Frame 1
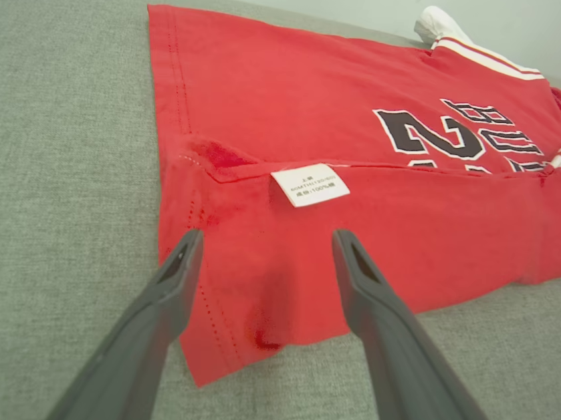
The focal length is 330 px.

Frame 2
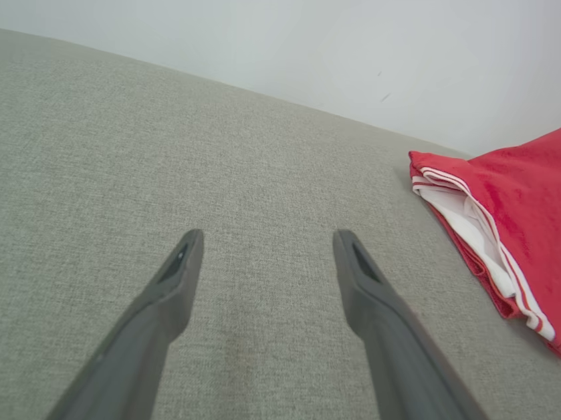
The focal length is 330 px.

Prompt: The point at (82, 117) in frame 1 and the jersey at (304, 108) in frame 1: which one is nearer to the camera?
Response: The point at (82, 117) in frame 1

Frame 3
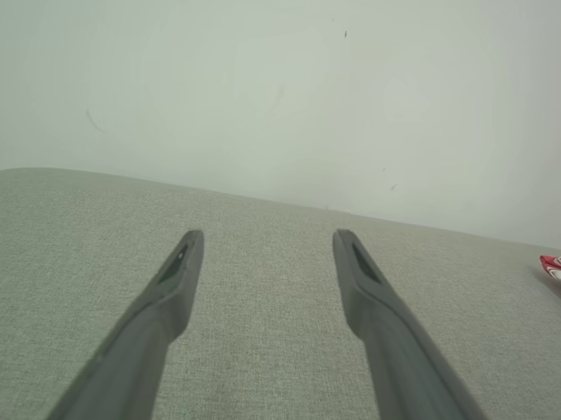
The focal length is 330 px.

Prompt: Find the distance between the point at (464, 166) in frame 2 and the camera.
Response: Approx. 299 millimeters

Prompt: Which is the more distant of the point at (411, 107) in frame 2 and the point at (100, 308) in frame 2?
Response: The point at (411, 107) in frame 2

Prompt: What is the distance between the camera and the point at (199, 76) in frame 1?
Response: Approx. 194 millimeters

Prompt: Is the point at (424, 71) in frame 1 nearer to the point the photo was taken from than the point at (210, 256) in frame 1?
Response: No

